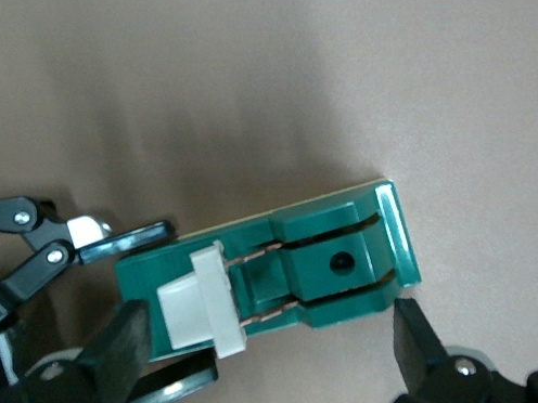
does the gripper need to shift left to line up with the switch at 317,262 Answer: nope
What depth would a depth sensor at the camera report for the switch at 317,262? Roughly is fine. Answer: approximately 148 millimeters
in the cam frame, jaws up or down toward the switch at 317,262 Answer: up
